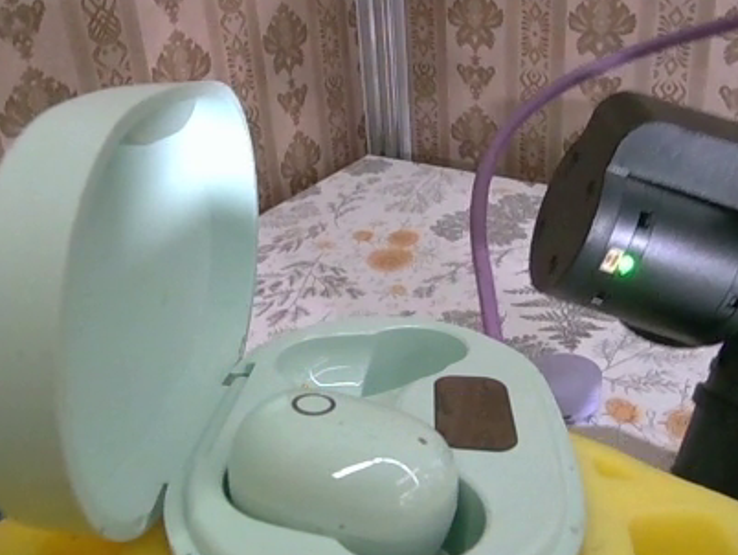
I want to know how far the mint charging case at (382,511) is from the spot at pixel (531,129). -> 78cm
From this vantage point, how far off is the mint charging case at (382,511)? -> 6cm
camera to the spot at pixel (531,129) distance pls -> 79cm
What's the camera's distance to the spot at pixel (610,182)? -> 21cm
In this image, which is closer: the spot at pixel (667,256) or the spot at pixel (553,160)? -> The spot at pixel (667,256)
how far between the spot at pixel (610,182) and the spot at pixel (386,258) -> 43cm
Which is the far one, the spot at pixel (606,21) or the spot at pixel (527,151)? -> The spot at pixel (527,151)
Estimate the camera's range to the spot at pixel (386,258). -> 63cm
